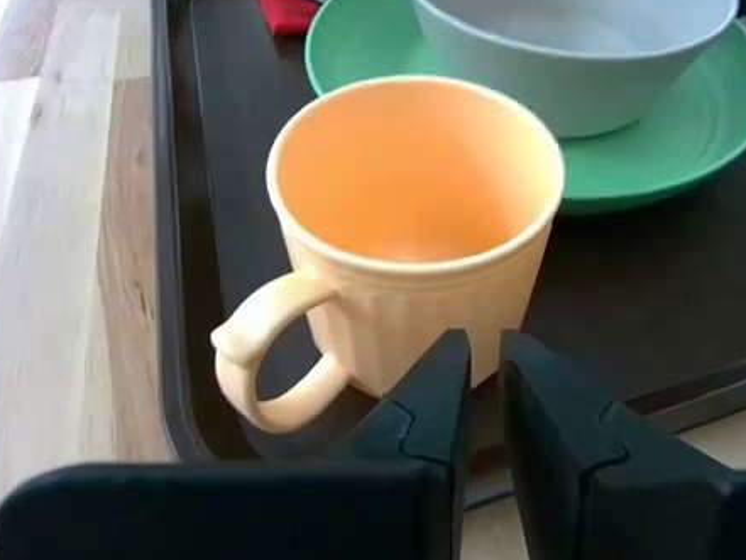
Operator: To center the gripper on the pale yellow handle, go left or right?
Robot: Left
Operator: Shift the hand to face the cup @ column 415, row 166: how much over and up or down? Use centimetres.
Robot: Left by 2.0 cm / up by 1.9 cm
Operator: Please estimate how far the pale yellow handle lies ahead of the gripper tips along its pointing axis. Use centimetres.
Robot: 3.8 cm
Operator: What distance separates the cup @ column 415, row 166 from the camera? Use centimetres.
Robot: 20.7 cm
